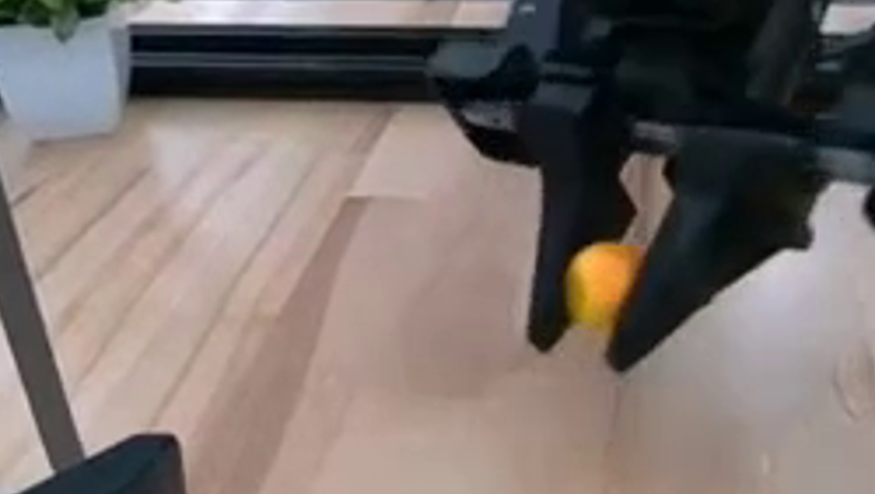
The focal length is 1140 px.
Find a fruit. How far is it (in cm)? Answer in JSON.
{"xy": [603, 271], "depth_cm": 34.6}
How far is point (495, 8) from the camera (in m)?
0.753
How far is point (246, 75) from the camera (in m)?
0.668
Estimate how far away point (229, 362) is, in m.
0.441
